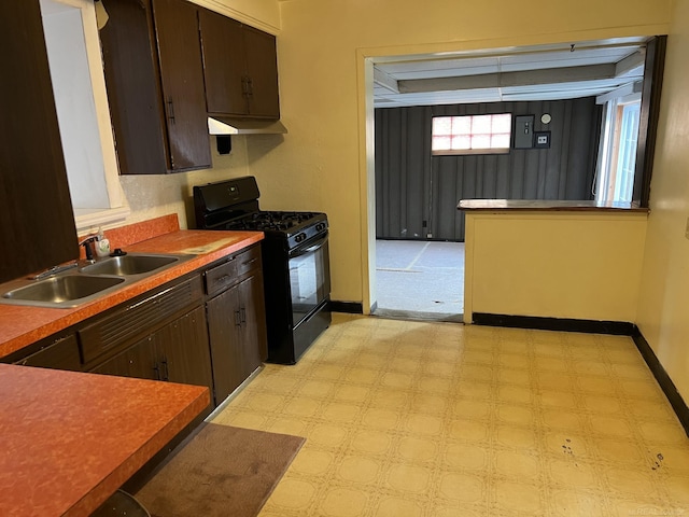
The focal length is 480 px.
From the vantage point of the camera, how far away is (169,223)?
315cm

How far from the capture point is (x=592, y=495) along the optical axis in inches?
78.3

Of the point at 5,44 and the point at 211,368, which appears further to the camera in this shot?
the point at 211,368

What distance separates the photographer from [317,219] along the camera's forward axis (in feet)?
11.6

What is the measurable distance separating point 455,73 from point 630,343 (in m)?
2.92

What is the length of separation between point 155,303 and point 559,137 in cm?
672

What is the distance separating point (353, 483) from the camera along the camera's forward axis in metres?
2.11

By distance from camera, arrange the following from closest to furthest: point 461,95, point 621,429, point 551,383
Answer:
point 621,429 < point 551,383 < point 461,95

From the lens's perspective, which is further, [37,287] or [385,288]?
[385,288]

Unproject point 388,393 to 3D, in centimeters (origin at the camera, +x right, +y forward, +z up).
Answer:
(26, 286, -80)

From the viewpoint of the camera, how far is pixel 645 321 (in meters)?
3.24

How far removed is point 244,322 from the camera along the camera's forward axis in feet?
9.59

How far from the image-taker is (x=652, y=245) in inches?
125

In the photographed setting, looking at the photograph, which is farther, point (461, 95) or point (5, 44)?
point (461, 95)

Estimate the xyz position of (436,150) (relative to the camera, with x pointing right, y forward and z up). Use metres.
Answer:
(1.46, 7.69, 1.72)

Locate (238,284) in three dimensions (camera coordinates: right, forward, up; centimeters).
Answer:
(-62, 284, -16)

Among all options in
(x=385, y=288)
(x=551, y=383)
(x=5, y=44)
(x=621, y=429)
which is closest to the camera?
(x=5, y=44)

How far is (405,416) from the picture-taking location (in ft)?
8.59

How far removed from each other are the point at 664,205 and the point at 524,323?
1.28 meters

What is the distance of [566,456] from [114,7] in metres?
3.10

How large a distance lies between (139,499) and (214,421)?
590 mm

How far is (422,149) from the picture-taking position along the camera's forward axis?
7691 mm

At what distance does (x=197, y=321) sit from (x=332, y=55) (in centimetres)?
229
